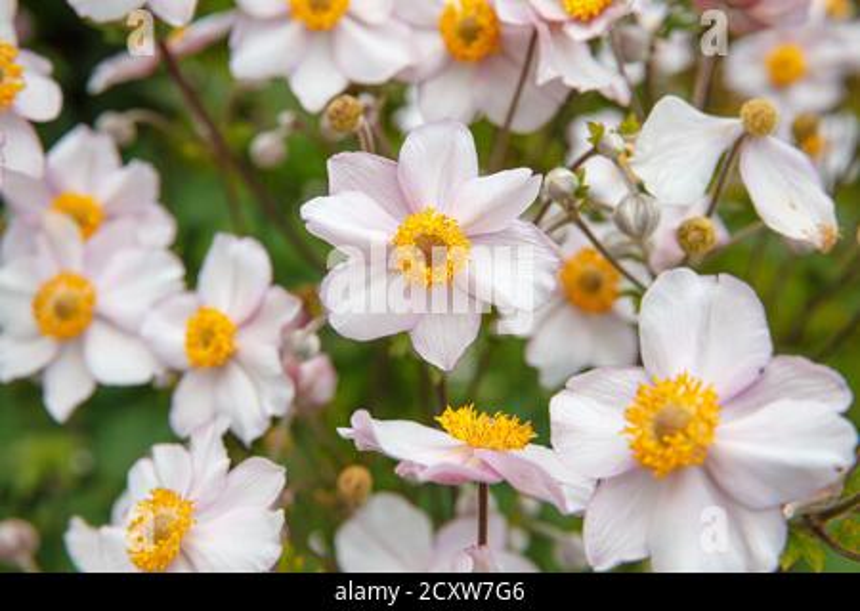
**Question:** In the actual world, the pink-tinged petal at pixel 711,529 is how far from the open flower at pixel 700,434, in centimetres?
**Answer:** 1.9 cm

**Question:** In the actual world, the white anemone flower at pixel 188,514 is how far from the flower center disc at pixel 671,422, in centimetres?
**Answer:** 10.9 cm

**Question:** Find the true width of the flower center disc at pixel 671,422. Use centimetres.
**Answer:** 2.0 cm

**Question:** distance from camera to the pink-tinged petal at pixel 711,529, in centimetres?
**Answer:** 36.4 cm

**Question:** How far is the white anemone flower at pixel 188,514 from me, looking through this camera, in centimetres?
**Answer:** 40.4 cm

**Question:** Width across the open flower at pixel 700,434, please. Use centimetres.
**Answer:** 5.9 cm

